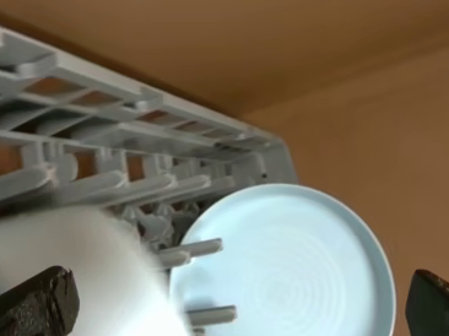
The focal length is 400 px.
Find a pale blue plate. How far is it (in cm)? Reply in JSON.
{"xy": [299, 270], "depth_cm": 34.5}
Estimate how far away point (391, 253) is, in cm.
51.0
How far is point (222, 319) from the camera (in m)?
0.302
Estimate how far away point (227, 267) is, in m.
0.345
